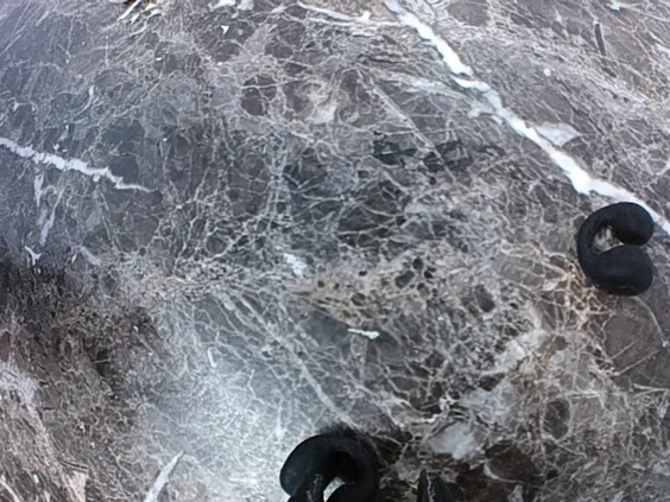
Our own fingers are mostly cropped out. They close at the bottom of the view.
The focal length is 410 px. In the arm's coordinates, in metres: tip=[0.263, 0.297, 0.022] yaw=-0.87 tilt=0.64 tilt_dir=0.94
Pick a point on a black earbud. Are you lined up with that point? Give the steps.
Black earbud: at (621, 269)
Where the gripper would land if lowered vertically: (376, 481)
Gap right in the image ~ 0.066 m
Gap up in the image ~ 0.055 m
Image right, in the arm's axes = (cos(yaw), sin(yaw)) = (cos(-0.87), sin(-0.87)) = (0.645, -0.764)
Image up, in the arm's axes = (-sin(yaw), cos(yaw)) = (0.764, 0.645)
Move = gap right * image right + gap up * image up = 0.066 * (0.645, -0.764) + 0.055 * (0.764, 0.645) = (0.085, -0.015) m
Goal = tip + move = (0.263, 0.297) + (0.085, -0.015) = (0.348, 0.282) m
Distance to move = sqrt(0.085**2 + (-0.015)**2) = 0.086 m
Lined up (within 0.02 m)? 0.086 >= 0.02, so no
